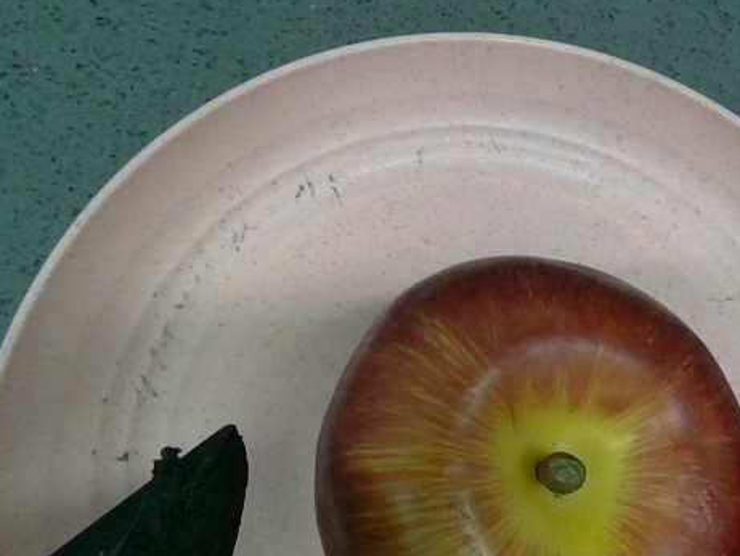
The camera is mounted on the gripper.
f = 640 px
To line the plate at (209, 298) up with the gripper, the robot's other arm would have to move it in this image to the right.
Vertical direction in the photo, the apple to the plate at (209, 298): up.
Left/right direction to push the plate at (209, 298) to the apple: right.
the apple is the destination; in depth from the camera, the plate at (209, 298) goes closer
